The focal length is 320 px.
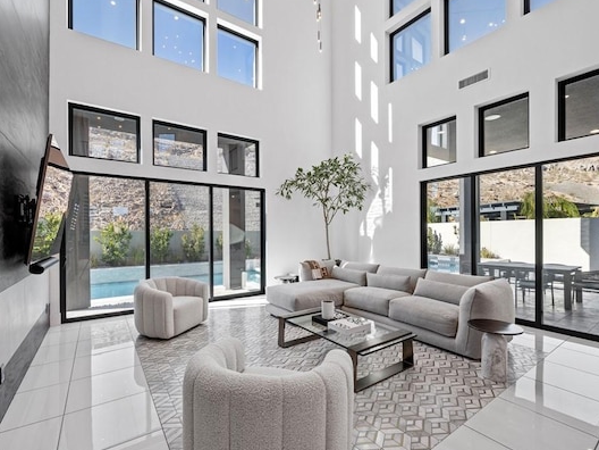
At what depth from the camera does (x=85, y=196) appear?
197 inches

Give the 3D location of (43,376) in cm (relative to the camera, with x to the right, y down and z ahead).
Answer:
(-244, 144, 299)

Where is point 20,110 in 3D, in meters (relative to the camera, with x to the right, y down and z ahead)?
(-2.58, -1.06, 2.93)

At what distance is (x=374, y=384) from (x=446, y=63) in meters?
5.44

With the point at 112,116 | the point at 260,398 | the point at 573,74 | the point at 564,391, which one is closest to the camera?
the point at 260,398

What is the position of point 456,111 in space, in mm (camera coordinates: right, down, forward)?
(2675, -1922, 5499)

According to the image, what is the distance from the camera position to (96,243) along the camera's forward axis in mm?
5103

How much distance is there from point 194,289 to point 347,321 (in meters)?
2.42

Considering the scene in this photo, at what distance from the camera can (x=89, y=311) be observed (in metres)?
5.03

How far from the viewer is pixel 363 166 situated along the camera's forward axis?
715cm

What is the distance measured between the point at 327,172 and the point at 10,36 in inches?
202

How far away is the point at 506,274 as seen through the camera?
4.95 meters

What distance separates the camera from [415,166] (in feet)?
20.1

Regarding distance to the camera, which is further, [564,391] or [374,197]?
[374,197]

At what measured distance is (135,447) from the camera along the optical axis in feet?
6.74

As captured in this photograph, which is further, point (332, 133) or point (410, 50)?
point (332, 133)

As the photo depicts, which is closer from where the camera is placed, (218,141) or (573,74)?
(573,74)

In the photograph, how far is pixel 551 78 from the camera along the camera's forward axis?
4.43 metres

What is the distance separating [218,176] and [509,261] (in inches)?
203

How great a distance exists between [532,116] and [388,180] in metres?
2.57

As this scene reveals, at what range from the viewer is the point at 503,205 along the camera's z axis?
4967 millimetres

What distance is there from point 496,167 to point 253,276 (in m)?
4.81

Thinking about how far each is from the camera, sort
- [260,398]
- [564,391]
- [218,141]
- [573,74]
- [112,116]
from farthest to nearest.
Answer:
[218,141]
[112,116]
[573,74]
[564,391]
[260,398]
